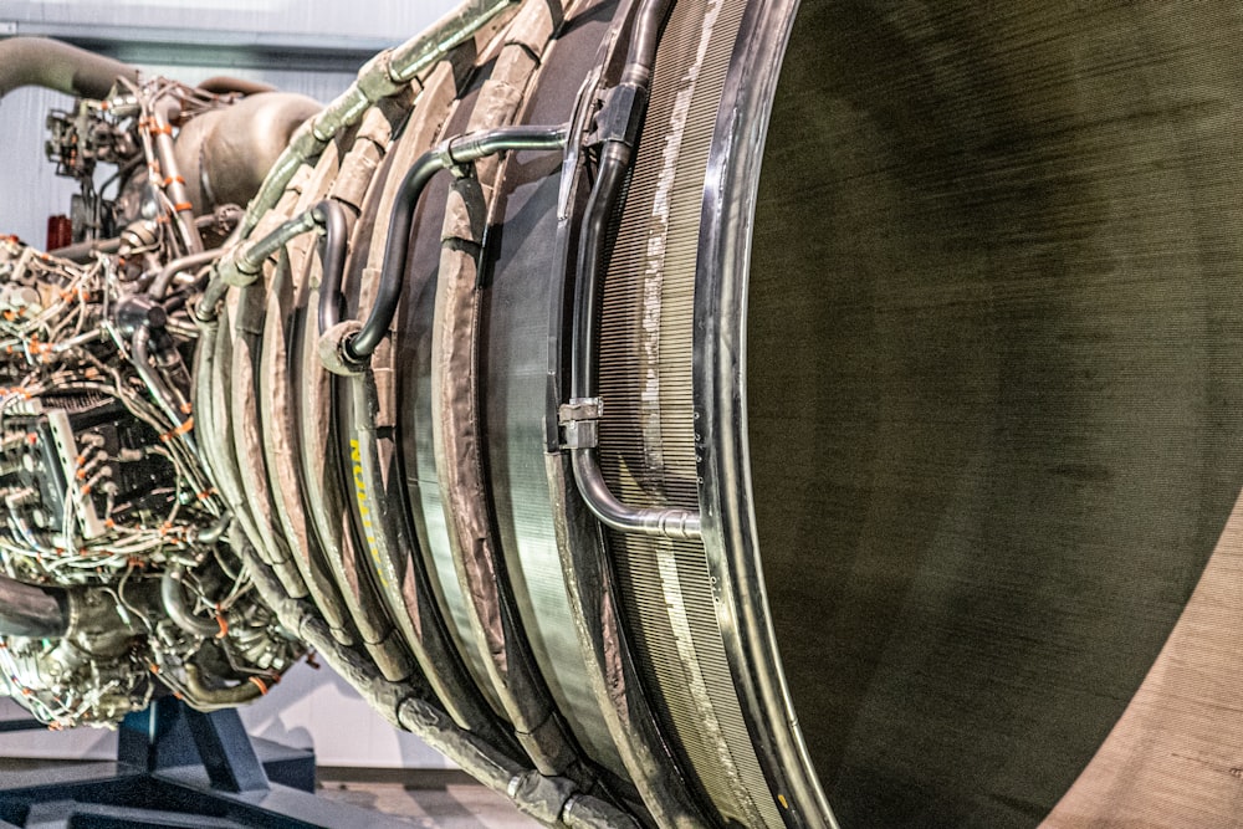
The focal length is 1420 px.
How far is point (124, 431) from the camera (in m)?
4.105
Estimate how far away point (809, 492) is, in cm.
311.5
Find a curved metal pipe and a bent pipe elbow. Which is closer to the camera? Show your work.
Curved metal pipe: pixel (410, 204), depth: about 272.1 cm
Bent pipe elbow: pixel (182, 605), depth: about 407.0 cm
Depths: 272.1 < 407.0
Closer: curved metal pipe
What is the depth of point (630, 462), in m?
2.270
